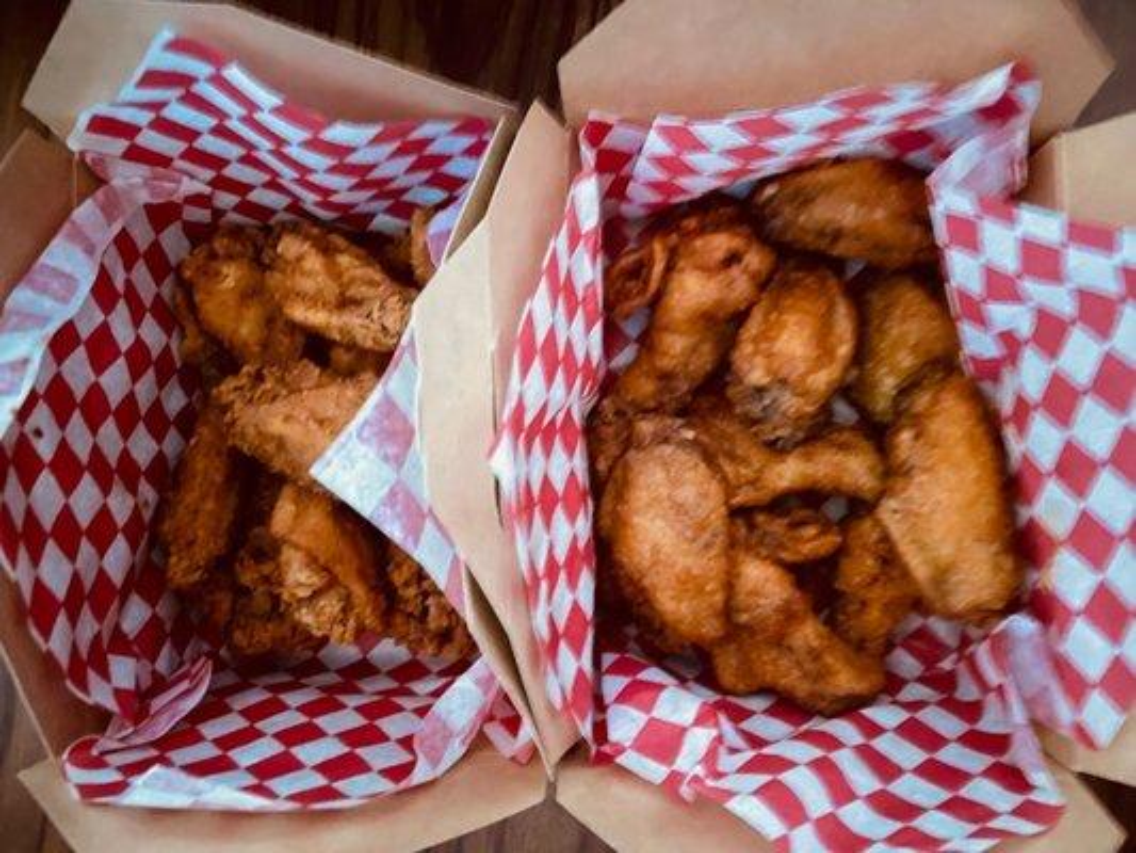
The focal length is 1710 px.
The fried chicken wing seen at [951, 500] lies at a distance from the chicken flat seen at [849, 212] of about 10.5 centimetres.
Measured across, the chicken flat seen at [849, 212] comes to 3.4 centimetres.
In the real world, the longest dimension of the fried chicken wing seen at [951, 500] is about 8.4 centimetres.
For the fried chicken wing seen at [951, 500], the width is 4.4 centimetres.
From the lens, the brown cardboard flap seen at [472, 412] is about 52.4 centimetres away.
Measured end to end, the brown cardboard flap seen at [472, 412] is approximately 19.5 centimetres.
